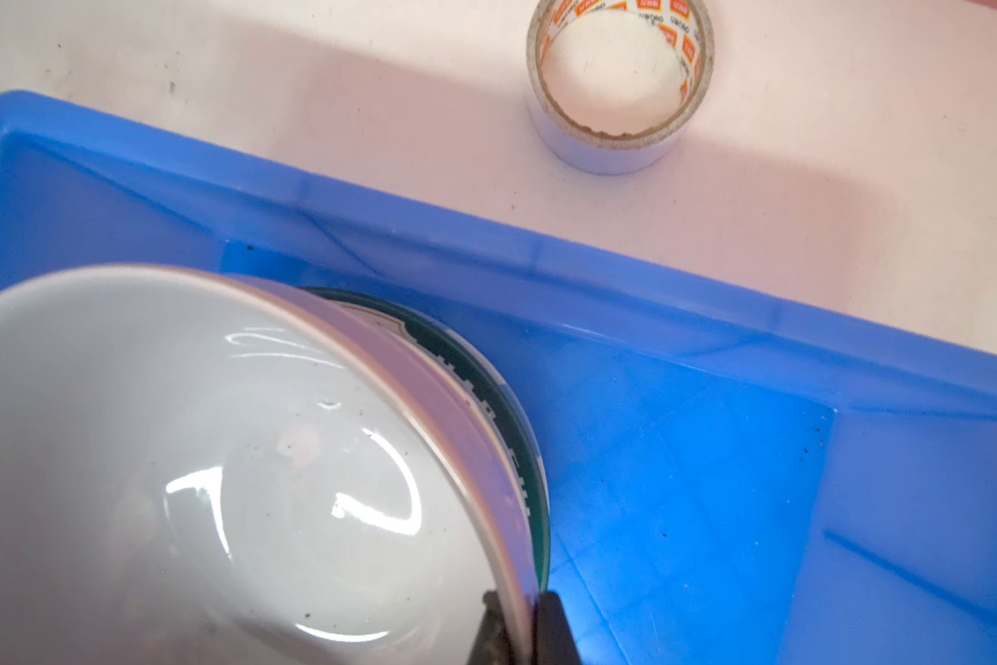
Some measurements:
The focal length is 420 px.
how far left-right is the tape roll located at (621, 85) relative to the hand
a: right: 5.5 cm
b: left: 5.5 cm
a
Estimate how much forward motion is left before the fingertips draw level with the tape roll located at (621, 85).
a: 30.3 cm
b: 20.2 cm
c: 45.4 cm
b
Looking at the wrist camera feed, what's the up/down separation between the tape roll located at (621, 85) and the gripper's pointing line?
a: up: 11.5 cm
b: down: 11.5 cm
a
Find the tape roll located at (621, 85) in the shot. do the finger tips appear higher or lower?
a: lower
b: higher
a
